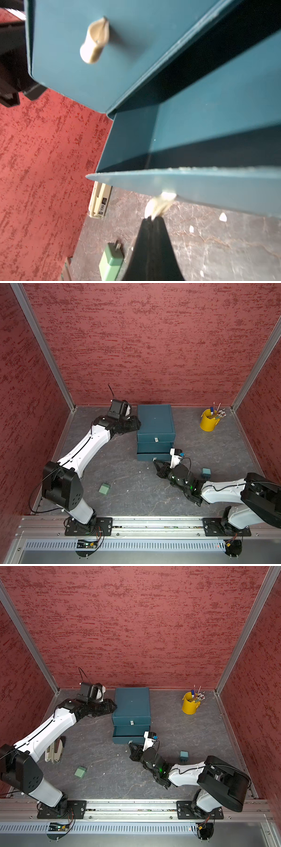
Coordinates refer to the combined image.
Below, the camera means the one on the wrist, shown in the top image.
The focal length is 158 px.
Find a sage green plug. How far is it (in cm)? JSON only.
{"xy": [111, 263], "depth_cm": 28.7}
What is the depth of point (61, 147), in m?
0.61
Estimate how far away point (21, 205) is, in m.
0.51
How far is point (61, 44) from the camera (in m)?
0.10
